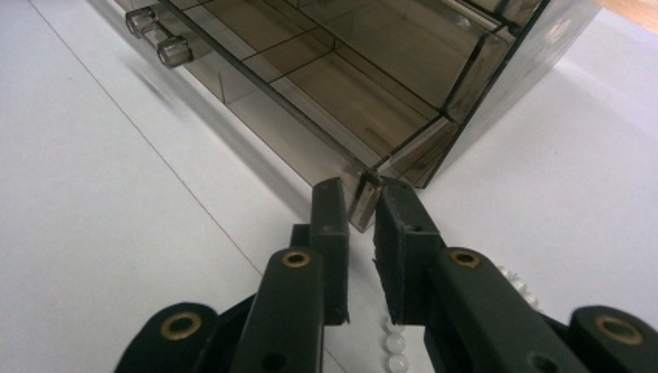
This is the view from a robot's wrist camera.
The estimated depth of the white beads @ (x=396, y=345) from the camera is 10.6 cm.
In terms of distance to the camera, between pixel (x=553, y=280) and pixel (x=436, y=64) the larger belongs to pixel (x=553, y=280).
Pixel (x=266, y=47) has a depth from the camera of 17.9 cm.
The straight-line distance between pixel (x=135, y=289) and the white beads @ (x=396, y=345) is 8.6 cm.
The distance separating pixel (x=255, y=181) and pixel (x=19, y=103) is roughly 10.8 cm.
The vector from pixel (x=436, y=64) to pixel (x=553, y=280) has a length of 9.1 cm.
